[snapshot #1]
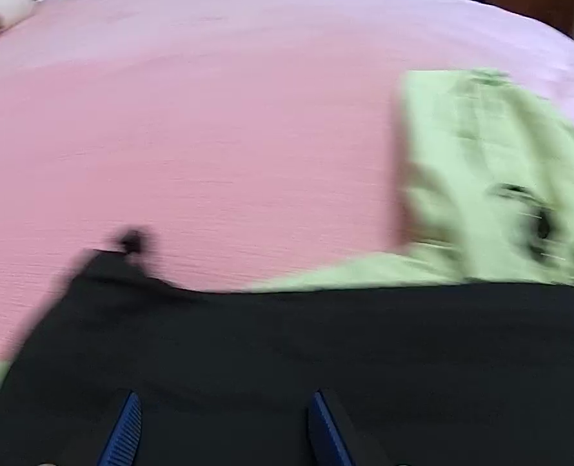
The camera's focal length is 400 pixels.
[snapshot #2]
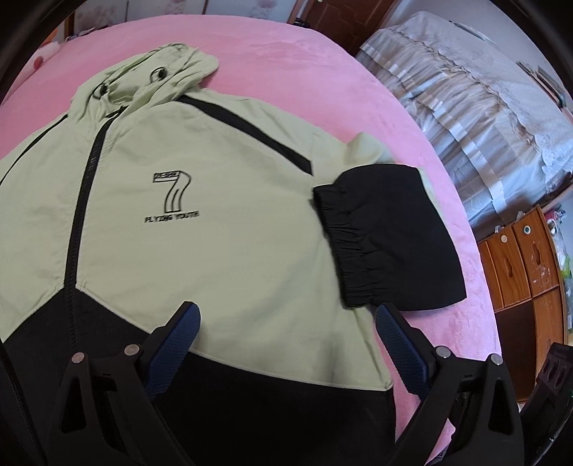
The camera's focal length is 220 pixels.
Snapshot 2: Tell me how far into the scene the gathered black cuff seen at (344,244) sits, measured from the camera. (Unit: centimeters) 17.7
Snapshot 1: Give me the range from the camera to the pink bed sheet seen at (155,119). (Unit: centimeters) 25.3
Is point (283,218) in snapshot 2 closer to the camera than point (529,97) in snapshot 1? Yes.
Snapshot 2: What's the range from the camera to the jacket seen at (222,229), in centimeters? 16.8
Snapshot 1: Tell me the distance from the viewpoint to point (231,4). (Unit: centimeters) 57.2
